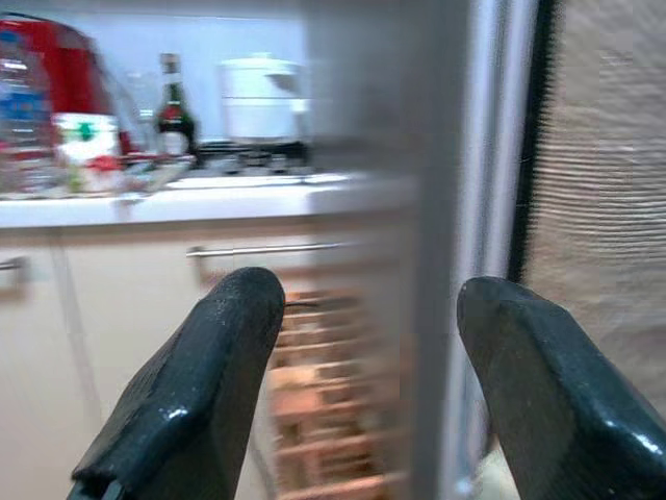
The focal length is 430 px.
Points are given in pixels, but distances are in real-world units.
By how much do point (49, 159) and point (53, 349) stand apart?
29.0 centimetres

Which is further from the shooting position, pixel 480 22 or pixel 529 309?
pixel 480 22

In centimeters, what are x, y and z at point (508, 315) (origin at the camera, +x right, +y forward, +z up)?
(3.2, 8.0, -1.2)

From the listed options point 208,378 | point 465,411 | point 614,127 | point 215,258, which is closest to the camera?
point 208,378

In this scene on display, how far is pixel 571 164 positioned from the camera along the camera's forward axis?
14.0 centimetres

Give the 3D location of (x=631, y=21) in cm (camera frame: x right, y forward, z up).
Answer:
(8.3, 12.0, 6.4)

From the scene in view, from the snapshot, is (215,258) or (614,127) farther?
(215,258)

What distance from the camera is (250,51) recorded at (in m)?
0.946

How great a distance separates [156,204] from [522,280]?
0.549 meters

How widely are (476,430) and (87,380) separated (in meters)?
0.682

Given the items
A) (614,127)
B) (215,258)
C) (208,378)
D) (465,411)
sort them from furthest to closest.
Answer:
(215,258), (465,411), (614,127), (208,378)

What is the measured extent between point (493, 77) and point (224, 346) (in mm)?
143

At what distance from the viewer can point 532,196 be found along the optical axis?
0.514 feet

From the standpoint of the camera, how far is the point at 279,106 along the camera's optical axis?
34.06 inches

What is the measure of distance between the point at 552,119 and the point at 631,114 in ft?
0.073

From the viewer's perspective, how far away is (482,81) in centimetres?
15.9

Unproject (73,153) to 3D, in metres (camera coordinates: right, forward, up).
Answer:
(-0.383, 0.614, 0.139)

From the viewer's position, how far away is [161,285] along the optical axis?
64.8 cm

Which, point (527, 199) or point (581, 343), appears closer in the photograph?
point (581, 343)

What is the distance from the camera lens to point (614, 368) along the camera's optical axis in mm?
64

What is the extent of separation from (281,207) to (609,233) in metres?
0.538

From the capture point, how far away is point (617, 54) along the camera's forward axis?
0.405ft

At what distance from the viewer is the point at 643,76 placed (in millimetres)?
119
